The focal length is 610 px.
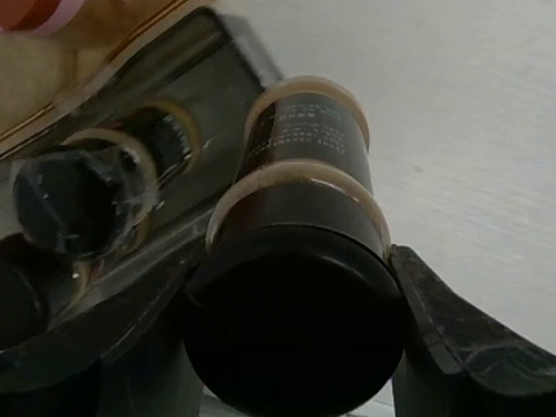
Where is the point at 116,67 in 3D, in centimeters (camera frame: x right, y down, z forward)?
(-6.4, -5.7, 24.6)

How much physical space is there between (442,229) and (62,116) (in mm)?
187

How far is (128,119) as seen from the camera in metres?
0.265

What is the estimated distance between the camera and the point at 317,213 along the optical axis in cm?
11.9

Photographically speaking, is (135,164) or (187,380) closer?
(187,380)

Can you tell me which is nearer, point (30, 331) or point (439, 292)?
point (439, 292)

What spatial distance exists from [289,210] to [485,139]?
19.4 cm

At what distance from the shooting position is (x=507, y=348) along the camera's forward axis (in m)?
0.081

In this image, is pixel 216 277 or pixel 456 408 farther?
pixel 216 277

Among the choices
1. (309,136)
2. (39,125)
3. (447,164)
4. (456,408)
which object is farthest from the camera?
(447,164)

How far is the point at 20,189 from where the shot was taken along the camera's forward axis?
209mm

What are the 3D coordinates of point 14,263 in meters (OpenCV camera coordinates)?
(-0.093, 0.019, 0.223)

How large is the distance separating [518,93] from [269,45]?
0.120 meters

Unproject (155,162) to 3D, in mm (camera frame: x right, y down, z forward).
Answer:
(-49, -18, 245)

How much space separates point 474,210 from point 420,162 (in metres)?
0.037

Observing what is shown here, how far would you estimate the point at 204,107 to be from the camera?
301mm

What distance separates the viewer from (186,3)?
0.225m

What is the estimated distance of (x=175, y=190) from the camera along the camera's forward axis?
31.5 cm

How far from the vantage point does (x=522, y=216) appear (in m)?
0.294

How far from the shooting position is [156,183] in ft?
0.789

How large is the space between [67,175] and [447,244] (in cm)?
18.7

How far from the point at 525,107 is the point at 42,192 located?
212 mm

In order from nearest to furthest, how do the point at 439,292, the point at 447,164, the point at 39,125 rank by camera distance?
1. the point at 439,292
2. the point at 39,125
3. the point at 447,164
